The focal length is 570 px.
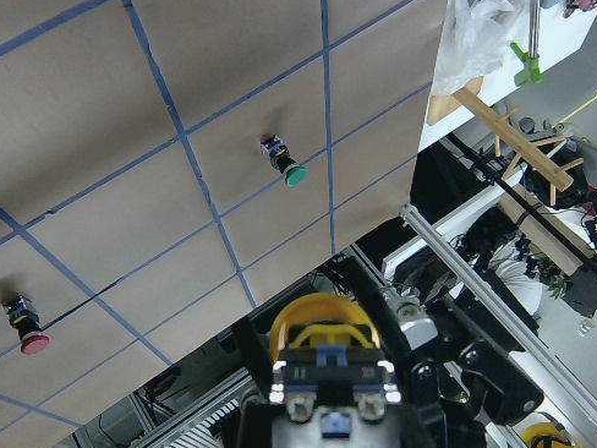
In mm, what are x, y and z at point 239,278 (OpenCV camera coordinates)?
(-127, 116, 1205)

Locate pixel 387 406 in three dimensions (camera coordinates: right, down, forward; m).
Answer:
(0.023, 0.047, 0.147)

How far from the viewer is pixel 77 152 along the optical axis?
0.673 meters

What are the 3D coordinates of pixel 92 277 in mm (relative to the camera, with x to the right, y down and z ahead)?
(-322, 83, 878)

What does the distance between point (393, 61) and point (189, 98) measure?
0.384 metres

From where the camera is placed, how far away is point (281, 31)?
0.730 m

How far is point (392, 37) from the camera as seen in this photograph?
2.915ft

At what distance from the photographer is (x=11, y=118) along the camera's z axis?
584mm

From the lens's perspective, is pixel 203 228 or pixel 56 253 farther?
pixel 203 228

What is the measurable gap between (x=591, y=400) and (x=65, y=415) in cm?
110.9

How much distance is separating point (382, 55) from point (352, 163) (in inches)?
10.42

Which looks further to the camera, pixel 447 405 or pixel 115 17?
pixel 115 17

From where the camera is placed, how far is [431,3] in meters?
0.882

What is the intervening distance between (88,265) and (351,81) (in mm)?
500

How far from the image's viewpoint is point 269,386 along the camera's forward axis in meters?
0.189

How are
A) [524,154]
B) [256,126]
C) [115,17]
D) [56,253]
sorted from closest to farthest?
[115,17]
[56,253]
[256,126]
[524,154]

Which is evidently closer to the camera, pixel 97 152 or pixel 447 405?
pixel 447 405

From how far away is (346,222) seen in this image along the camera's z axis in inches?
52.21

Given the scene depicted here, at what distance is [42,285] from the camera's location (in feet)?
2.694

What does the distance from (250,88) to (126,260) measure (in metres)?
0.343

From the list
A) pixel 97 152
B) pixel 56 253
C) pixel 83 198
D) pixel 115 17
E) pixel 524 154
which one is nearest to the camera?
pixel 115 17

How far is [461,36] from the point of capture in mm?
1058

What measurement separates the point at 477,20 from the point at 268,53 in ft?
1.731
